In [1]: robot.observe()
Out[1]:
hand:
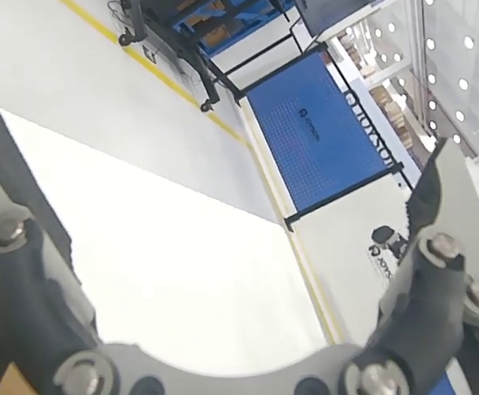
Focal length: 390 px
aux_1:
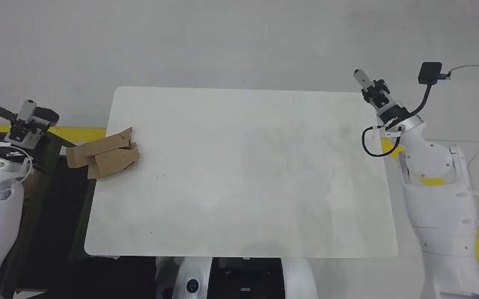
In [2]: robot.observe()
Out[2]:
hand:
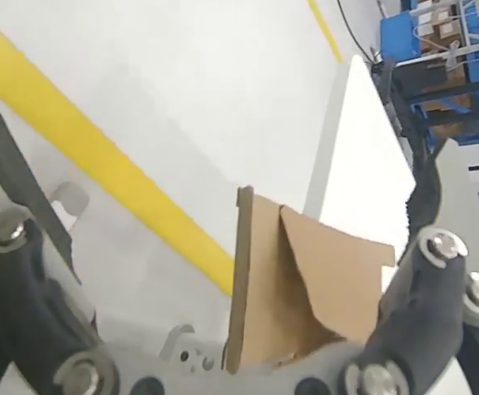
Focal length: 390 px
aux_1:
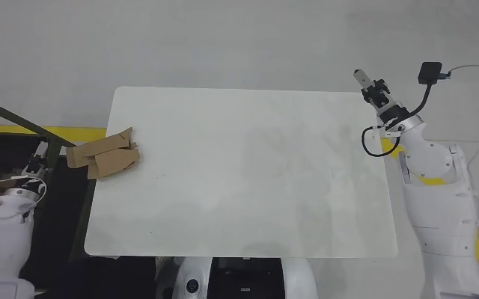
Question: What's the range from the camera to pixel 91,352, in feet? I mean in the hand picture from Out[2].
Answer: 0.2 ft.

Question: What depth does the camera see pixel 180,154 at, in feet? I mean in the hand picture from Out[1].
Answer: 7.7 ft.

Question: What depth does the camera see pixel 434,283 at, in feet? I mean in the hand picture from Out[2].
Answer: 0.3 ft.

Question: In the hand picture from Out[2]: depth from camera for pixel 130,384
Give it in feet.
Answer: 0.2 ft.

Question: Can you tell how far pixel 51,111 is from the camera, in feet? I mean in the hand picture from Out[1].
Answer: 4.7 ft.

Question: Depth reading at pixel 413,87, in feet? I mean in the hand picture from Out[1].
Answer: 19.7 ft.

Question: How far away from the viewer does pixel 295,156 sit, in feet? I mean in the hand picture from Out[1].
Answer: 12.9 ft.

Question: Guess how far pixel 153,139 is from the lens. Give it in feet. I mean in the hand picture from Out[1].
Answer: 6.8 ft.

